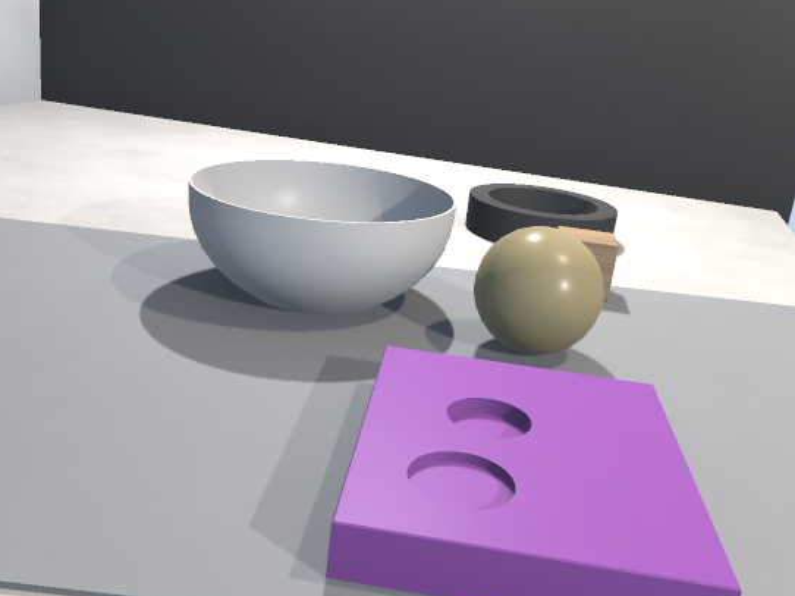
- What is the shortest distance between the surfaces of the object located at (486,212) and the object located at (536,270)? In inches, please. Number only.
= 6
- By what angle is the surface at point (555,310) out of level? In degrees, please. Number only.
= 88
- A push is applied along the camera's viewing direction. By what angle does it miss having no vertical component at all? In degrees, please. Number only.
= 19
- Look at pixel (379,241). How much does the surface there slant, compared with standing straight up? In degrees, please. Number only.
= 4
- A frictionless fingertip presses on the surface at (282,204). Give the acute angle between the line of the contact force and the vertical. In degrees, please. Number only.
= 68
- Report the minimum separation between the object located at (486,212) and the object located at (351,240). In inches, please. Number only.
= 4
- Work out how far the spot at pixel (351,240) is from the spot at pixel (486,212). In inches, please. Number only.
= 9
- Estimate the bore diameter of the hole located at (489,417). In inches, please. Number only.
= 1
